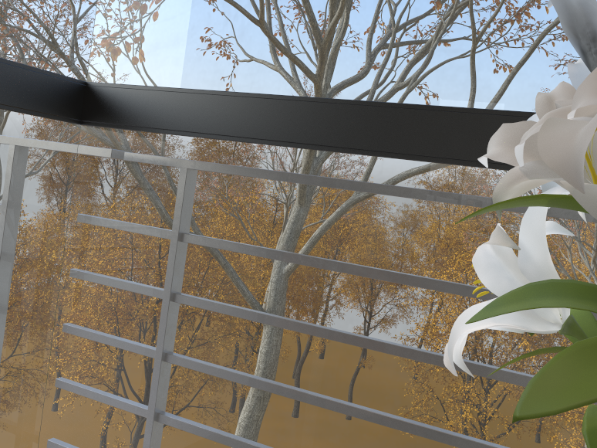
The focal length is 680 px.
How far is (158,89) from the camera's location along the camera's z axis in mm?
1374

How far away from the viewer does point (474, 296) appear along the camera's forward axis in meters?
4.96

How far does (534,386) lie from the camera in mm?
457

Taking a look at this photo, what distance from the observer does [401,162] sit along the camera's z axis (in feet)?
10.9

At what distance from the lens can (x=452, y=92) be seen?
3.28 m

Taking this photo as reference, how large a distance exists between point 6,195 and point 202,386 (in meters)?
32.6

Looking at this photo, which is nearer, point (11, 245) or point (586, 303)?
point (586, 303)

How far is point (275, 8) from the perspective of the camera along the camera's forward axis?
15.4 meters

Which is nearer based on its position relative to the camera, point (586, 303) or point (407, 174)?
point (586, 303)

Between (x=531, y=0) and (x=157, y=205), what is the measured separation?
8.19 metres

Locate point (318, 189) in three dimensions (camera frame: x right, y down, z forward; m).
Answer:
(1.22, -2.14, 42.49)

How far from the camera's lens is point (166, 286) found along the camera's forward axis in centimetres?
615

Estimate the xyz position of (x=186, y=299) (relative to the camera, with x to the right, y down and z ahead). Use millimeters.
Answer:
(-996, 665, 6078)

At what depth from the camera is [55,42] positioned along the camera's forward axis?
39.9 ft

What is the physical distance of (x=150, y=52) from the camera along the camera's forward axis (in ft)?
12.7

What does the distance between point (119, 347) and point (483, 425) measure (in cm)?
5206

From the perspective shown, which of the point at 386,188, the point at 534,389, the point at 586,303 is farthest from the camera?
the point at 386,188

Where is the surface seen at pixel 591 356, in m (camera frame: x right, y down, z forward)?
(0.19, 0.09, 0.46)

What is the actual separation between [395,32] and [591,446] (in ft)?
51.5

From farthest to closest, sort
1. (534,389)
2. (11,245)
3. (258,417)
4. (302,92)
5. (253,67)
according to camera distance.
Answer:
(302,92) > (258,417) > (11,245) > (253,67) > (534,389)

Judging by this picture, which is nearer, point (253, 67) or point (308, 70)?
point (253, 67)

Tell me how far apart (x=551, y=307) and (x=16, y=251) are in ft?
168

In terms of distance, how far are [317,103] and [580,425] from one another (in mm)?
53579
